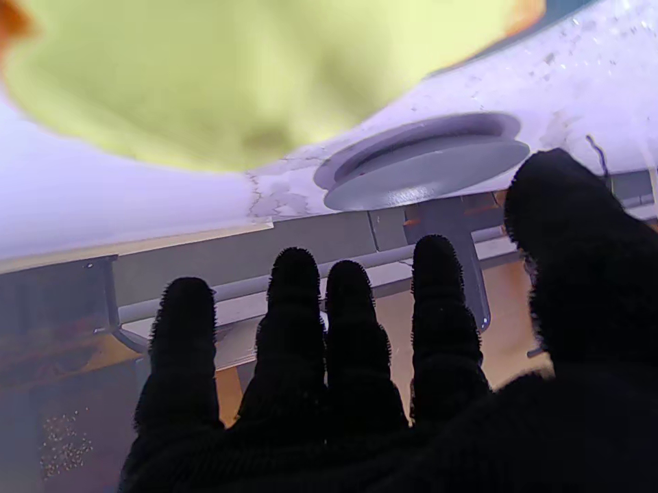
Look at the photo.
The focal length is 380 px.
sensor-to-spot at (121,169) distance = 227 mm
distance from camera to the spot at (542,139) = 319 mm
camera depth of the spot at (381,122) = 227 mm
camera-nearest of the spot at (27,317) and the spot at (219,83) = the spot at (219,83)
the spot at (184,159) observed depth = 136 mm
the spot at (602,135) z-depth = 350 mm
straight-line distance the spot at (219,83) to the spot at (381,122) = 139 mm
